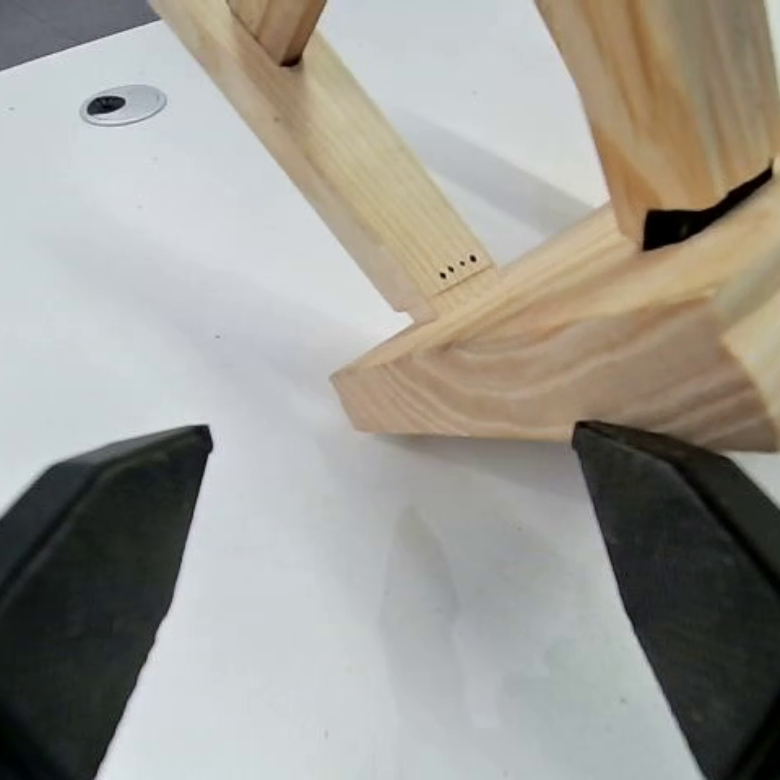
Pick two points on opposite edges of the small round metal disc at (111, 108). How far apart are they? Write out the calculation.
Actual size ≈ 5.9 cm
Endpoints: (82, 114), (165, 97)
Size in pixels = √((165 − 82)² + (114 − 97)²) = 85 px
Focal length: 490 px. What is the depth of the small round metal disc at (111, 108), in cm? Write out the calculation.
Distance = focal length × actual size ÷ size in pixels = 490 × 5.9 ÷ 85 = 34.0 cm
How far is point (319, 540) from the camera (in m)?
0.177
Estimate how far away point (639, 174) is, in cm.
9.1
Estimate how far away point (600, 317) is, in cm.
8.0
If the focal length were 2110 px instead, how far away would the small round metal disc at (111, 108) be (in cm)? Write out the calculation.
Distance = focal length × actual size ÷ size in pixels = 2110 × 5.9 ÷ 85 = 146.5 cm
